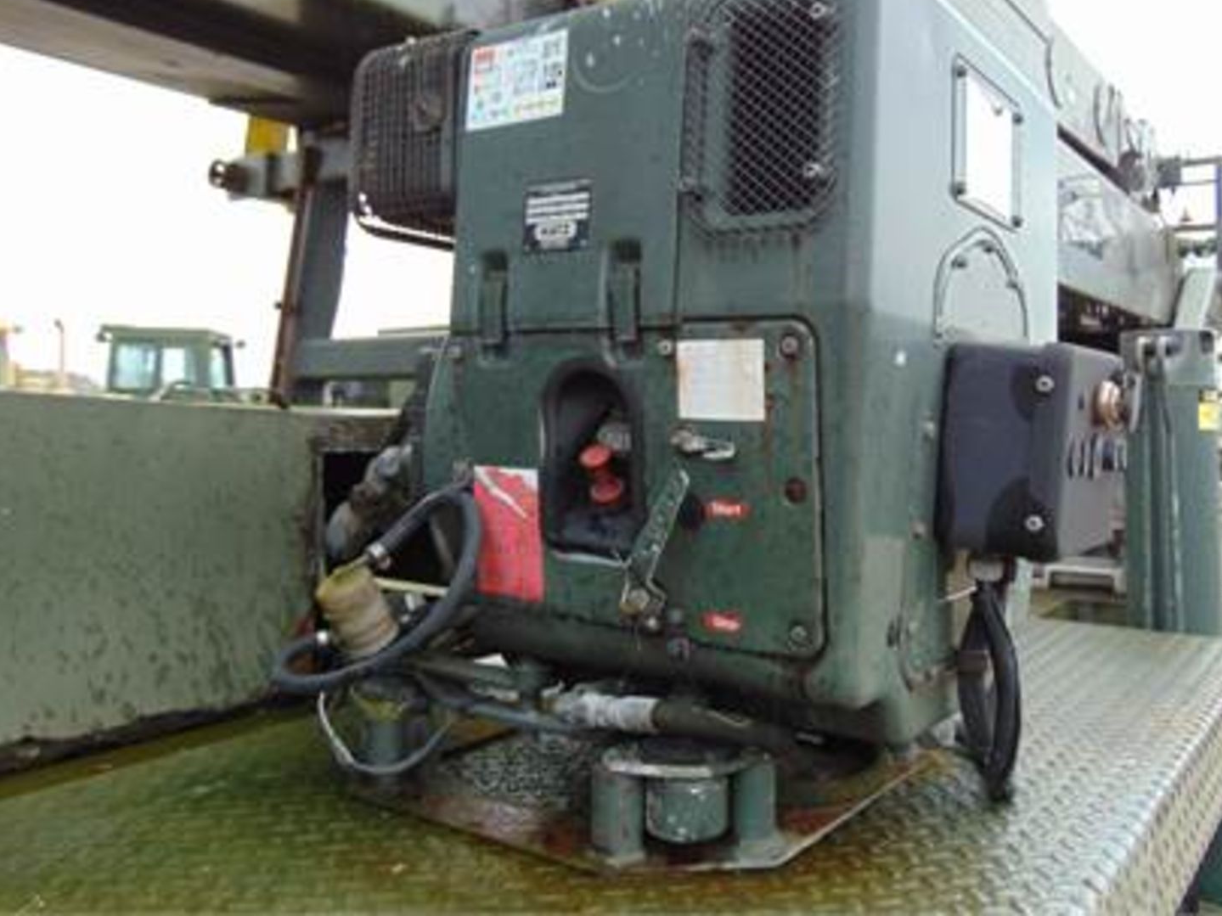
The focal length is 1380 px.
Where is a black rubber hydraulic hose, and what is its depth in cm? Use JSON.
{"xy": [978, 698], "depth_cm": 152.0}
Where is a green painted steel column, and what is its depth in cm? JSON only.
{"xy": [1174, 485], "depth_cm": 256.0}
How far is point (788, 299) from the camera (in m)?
1.343
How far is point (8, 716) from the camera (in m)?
1.563
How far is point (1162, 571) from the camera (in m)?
2.563
